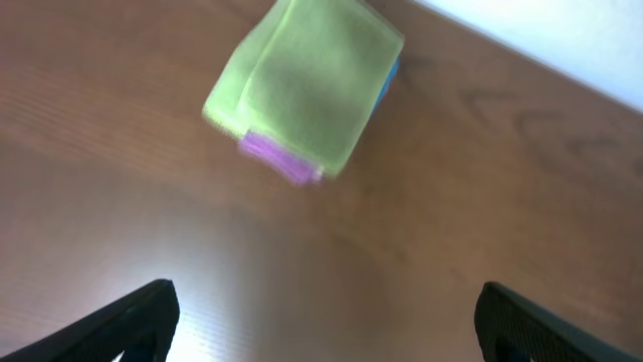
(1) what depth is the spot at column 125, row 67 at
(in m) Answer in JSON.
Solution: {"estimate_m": 0.368}
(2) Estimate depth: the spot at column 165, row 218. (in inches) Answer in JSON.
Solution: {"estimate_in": 14.5}
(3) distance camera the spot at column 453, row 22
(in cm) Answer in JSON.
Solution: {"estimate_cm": 47.2}
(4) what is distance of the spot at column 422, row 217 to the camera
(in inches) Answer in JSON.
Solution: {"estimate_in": 17.3}
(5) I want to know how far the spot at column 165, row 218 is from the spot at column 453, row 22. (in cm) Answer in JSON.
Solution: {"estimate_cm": 47.1}
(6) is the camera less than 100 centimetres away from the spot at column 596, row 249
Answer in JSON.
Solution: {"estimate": true}
